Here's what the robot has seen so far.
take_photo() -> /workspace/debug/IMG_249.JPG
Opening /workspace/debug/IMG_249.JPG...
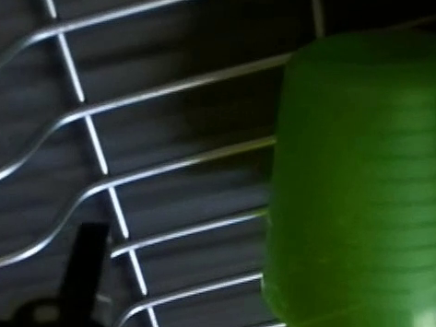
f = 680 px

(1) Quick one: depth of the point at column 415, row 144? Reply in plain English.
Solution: The point at column 415, row 144 lies at roughly 191 millimeters from the camera.
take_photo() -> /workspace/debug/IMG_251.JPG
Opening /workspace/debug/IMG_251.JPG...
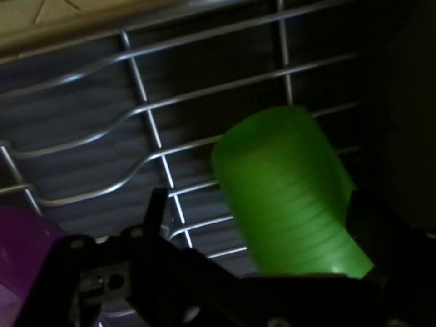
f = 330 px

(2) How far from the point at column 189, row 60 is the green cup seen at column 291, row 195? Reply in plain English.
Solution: Measured in 3D, the distance from the green cup seen at column 291, row 195 to the point at column 189, row 60 is 98 millimeters.
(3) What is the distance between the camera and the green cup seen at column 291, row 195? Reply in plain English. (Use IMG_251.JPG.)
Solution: The camera's distance to the green cup seen at column 291, row 195 comes out to 162 millimeters.
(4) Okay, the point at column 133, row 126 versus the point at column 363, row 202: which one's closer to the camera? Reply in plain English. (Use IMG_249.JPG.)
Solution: Depth-wise, of the point at column 133, row 126 and the point at column 363, row 202, the nearer is the point at column 363, row 202.
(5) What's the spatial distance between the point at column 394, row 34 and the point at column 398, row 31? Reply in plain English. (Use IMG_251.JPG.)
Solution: From the point at column 394, row 34 to the point at column 398, row 31 it is 4 millimeters.
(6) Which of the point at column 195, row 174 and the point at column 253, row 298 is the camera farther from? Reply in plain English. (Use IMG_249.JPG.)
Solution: When the point at column 195, row 174 and the point at column 253, row 298 are compared by camera distance, the farther is the point at column 253, row 298.
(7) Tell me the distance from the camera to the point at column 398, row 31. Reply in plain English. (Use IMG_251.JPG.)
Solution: Along the camera's viewing axis, the point at column 398, row 31 is 160 millimeters out.
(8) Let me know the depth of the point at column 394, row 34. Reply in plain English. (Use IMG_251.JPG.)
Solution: The point at column 394, row 34 has a depth from the camera of 164 millimeters.
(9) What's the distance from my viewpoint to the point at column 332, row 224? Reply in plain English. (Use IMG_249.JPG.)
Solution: The distance from the camera to the point at column 332, row 224 is 202 millimeters.
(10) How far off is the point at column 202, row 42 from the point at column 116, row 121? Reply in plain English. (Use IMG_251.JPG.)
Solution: The distance of the point at column 116, row 121 from the point at column 202, row 42 is about 68 millimeters.
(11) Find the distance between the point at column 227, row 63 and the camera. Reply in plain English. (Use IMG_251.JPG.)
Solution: In camera coordinates, the point at column 227, row 63 has a depth of 200 millimeters.
